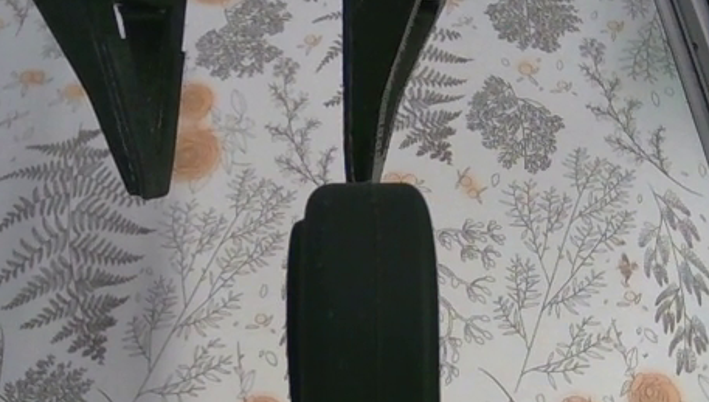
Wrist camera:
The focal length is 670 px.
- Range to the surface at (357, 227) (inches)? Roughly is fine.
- approx. 3 in
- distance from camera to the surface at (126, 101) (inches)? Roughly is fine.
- approx. 7 in
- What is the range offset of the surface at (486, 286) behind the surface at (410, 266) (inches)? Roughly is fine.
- approx. 12 in
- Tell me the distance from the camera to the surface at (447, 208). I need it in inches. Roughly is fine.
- approx. 16 in
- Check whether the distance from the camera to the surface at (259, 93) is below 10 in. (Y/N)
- N
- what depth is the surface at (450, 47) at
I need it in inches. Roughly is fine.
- approx. 18 in
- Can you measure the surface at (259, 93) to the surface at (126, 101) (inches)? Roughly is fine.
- approx. 10 in
